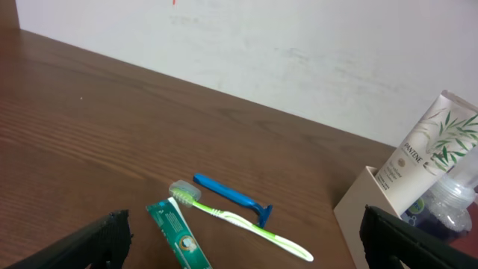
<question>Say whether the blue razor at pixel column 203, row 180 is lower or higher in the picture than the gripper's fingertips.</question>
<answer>higher</answer>
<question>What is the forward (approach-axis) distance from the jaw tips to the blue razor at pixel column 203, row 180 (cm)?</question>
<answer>19.7 centimetres</answer>
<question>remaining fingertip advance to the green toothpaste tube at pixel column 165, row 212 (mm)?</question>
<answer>134 millimetres</answer>
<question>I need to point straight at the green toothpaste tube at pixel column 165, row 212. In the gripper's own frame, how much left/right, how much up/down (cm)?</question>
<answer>left: 8.3 centimetres and down: 12.4 centimetres</answer>
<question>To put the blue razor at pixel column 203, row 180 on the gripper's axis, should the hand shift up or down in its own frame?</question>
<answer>down</answer>
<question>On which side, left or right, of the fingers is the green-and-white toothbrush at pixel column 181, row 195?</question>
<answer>left</answer>
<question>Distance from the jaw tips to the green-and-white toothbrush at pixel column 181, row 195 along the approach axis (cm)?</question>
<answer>16.2 centimetres</answer>
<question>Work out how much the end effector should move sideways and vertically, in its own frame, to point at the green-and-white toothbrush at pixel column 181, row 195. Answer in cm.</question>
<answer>left: 7.1 centimetres and down: 12.4 centimetres</answer>
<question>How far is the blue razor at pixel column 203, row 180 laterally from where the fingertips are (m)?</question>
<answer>left: 0.050 metres</answer>
